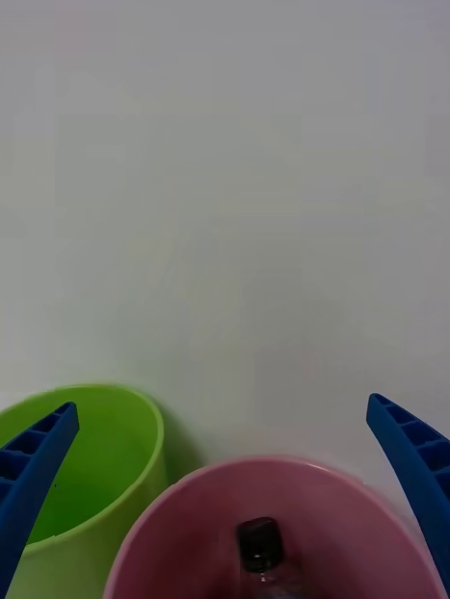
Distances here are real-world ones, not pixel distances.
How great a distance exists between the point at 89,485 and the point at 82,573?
0.140 m

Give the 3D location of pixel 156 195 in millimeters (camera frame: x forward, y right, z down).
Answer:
(248, -45, -68)

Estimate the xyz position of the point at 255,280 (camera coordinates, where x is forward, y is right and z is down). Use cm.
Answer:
(22.8, 1.8, -1.1)

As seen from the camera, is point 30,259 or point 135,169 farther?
point 30,259

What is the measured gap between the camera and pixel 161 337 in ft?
0.972

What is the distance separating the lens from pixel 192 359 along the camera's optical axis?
285 mm

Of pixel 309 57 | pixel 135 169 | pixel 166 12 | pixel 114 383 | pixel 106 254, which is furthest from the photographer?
pixel 114 383

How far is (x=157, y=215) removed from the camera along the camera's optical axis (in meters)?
0.253

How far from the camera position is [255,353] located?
24.8cm

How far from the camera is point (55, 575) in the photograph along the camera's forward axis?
0.222 metres

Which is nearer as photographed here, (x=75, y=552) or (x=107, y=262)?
(x=75, y=552)

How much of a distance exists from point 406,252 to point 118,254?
7.89 inches

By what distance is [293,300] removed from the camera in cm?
21.9

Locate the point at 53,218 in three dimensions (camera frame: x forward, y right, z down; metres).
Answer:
(0.320, -0.146, -0.069)

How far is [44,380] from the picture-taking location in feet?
1.430

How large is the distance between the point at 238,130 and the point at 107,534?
25.2cm

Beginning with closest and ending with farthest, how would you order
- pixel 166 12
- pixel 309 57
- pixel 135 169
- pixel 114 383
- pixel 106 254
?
pixel 309 57, pixel 166 12, pixel 135 169, pixel 106 254, pixel 114 383

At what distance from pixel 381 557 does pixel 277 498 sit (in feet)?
0.230

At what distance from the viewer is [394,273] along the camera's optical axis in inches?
7.24

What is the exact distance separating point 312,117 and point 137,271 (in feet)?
0.531

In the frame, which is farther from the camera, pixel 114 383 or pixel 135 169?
pixel 114 383

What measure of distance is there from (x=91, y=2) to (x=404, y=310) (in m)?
0.254

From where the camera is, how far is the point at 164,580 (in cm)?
23.6
